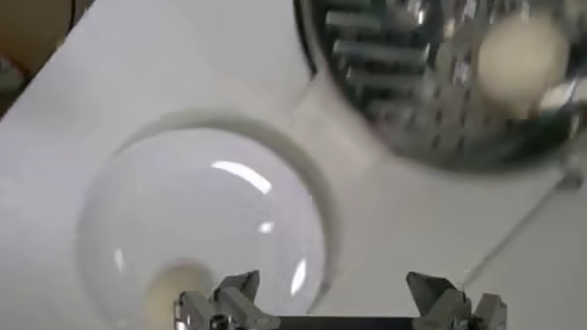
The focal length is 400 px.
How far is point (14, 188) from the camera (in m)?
0.476
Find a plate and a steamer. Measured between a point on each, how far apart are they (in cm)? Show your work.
Plate: at (218, 222), depth ≈ 50.8 cm
Steamer: at (336, 50), depth ≈ 34.9 cm
Gap in the image plane ≈ 21.8 cm
Depth gap = 50.8 − 34.9 = 15.9 cm
Straight-line distance = √(gap in the image plane² + depth gap²) = √(21.8² + 15.9²) = 27.0 cm
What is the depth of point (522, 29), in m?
0.336
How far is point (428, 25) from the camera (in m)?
0.353
